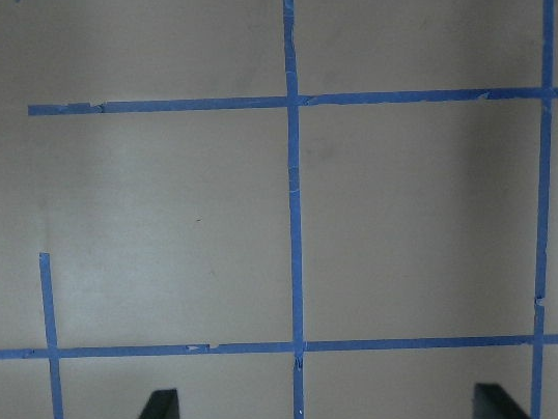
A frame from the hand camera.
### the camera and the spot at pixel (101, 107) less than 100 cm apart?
yes

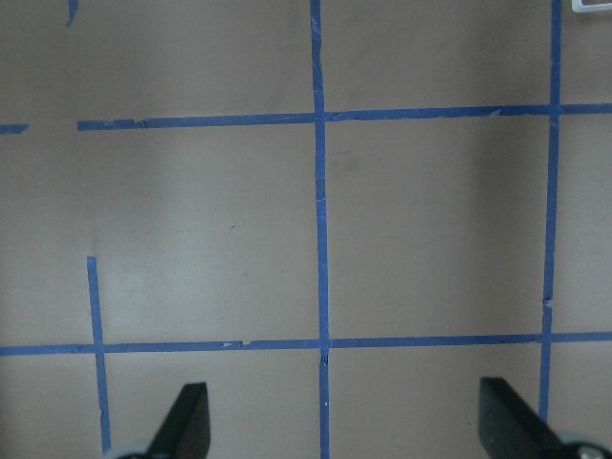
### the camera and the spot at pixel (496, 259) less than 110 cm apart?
yes

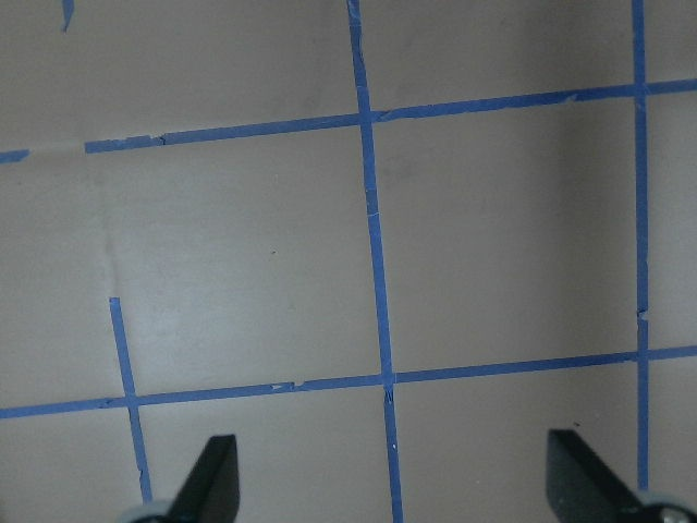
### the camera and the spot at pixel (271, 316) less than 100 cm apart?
yes

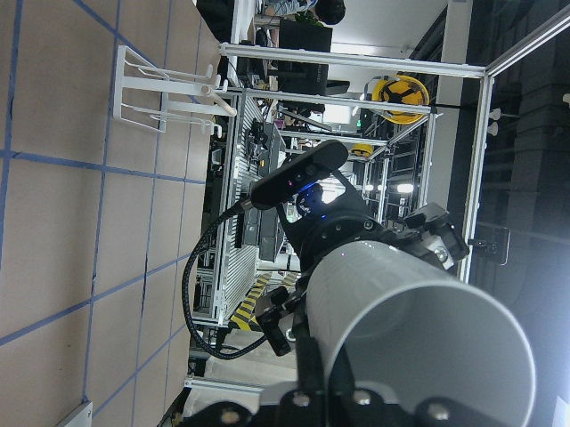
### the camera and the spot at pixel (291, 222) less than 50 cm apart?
yes

